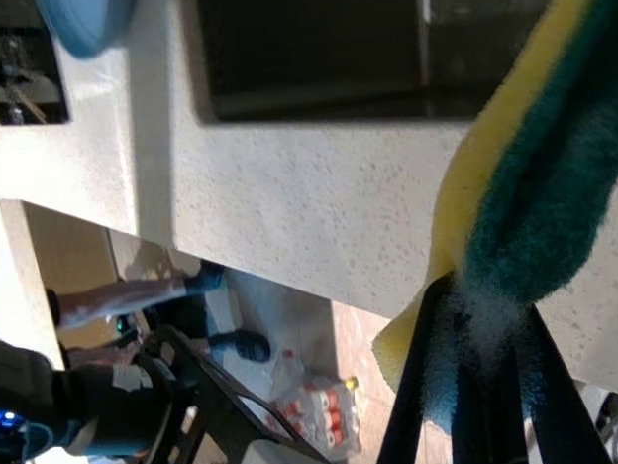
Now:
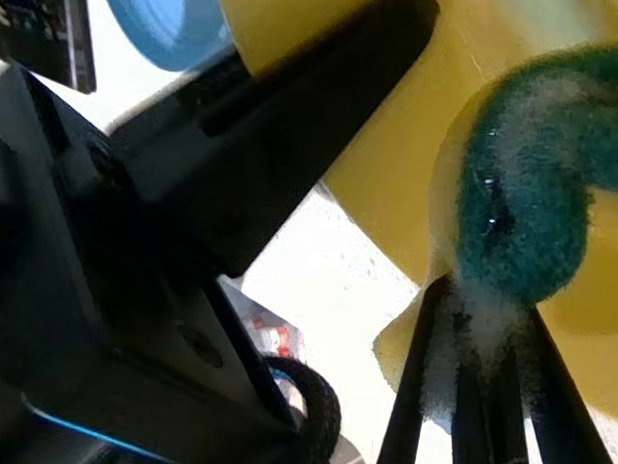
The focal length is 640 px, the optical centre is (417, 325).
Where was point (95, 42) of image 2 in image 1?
[65, 78]
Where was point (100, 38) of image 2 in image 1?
[63, 69]
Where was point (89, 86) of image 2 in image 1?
[65, 117]
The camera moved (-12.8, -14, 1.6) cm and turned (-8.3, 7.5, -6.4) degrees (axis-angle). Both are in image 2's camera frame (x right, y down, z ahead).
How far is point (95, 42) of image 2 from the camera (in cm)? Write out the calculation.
In image 1: (65, 78)
Lens distortion: small
Corrected for the turn = (65, 78) rotated by (8.3, -7.5, 6.4) degrees = (-46, -115)
Disparity in y = -115 - 42 = -157 px
Pixels from centre = -115 - 325 = -440 px
Depth = (focal length * move down - pixels from centre * move ahead) / disparity = (640 * (-14) - (-440) * 1.6) / (-157) = (-8960 - (-704)) / (-157) = -8256 / (-157) = 52.6 cm
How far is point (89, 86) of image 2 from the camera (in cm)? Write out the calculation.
In image 1: (65, 117)
Lens distortion: small
Corrected for the turn = (65, 117) rotated by (8.3, -7.5, 6.4) degrees = (-47, -66)
Disparity in y = -66 - 86 = -152 px
Pixels from centre = -66 - 325 = -391 px
Depth = (focal length * move down - pixels from centre * move ahead) / disparity = (640 * (-14) - (-391) * 1.6) / (-152) = (-8960 - (-625.6)) / (-152) = -8334.4 / (-152) = 54.8 cm
